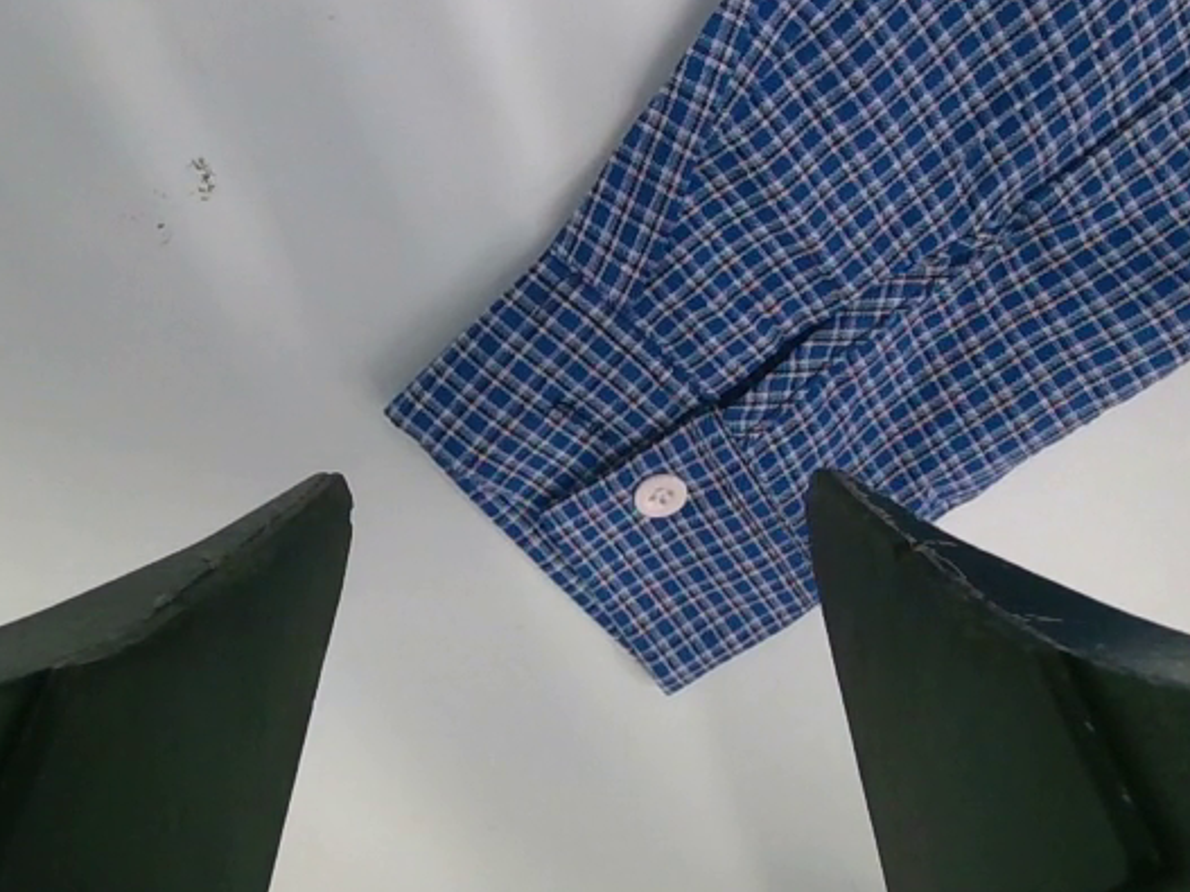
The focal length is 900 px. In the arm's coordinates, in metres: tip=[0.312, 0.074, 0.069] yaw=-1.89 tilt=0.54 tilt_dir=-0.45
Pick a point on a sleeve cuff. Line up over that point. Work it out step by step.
Sleeve cuff: pixel (579, 407)
Going straight down, the gripper lands at: (566, 375)
Gap right in the picture ≈ 0.003 m
Gap up in the picture ≈ -0.009 m
Picture right, in the arm's axes = (cos(yaw), sin(yaw)) = (cos(-1.89), sin(-1.89)) = (-0.314, -0.949)
Picture up, in the arm's axes = (-sin(yaw), cos(yaw)) = (0.949, -0.314)
Move = gap right * picture right + gap up * picture up = 0.003 * (-0.314, -0.949) + (-0.009) * (0.949, -0.314) = (-0.009, 0.000) m
Goal = tip + move = (0.312, 0.074) + (-0.009, 0.000) = (0.303, 0.074) m
Distance to move = sqrt((-0.009)^2 + 0.000^2) = 0.009 m
Lined up to begin with (within 0.02 m)? 0.009 < 0.02, so yes
